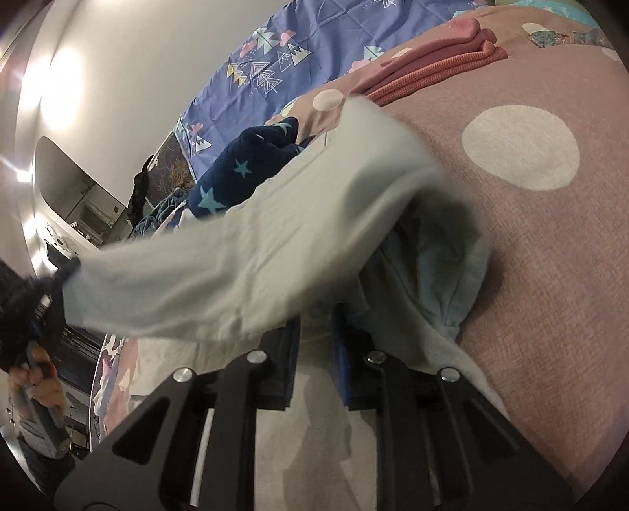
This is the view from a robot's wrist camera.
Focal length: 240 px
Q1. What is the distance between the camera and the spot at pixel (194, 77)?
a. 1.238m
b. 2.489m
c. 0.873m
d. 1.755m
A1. c. 0.873m

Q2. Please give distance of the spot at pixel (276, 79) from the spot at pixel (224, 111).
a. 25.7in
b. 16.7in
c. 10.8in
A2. c. 10.8in

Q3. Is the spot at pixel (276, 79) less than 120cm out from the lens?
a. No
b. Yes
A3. b. Yes

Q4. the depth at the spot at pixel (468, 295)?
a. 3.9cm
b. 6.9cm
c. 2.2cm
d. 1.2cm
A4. b. 6.9cm

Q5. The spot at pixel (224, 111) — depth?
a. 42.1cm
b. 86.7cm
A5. b. 86.7cm

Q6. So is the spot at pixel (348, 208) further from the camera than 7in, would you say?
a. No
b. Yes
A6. a. No

